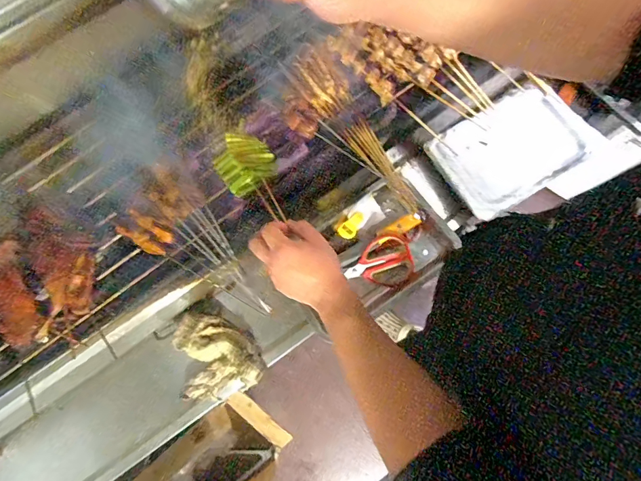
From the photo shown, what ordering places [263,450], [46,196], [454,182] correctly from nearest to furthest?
[46,196], [454,182], [263,450]

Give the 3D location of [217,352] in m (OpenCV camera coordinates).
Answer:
(-0.196, 0.212, 0.750)

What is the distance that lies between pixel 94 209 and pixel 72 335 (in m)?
0.185

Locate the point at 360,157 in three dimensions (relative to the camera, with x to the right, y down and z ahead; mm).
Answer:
(61, -128, 610)

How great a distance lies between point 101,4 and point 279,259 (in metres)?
0.384

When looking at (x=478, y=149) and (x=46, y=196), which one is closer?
(x=46, y=196)

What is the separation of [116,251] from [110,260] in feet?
0.052

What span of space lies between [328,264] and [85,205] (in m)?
0.384

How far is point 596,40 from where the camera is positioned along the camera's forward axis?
0.315 meters

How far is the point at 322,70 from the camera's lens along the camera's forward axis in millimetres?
625

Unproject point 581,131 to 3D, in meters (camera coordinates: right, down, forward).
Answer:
(0.538, -0.225, 0.818)

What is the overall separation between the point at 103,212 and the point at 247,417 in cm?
60.9

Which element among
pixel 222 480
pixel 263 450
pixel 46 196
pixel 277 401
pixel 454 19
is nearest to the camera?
pixel 454 19

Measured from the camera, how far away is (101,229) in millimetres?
586

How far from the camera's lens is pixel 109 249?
1.907 feet

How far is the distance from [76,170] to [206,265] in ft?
0.822

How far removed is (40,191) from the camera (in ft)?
2.014

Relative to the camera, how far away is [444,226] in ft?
2.491

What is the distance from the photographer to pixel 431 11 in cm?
29.4

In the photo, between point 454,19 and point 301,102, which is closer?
point 454,19

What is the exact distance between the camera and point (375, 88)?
0.625 metres

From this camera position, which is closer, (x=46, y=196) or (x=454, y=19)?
(x=454, y=19)

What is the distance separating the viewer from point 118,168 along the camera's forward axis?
1.962 feet
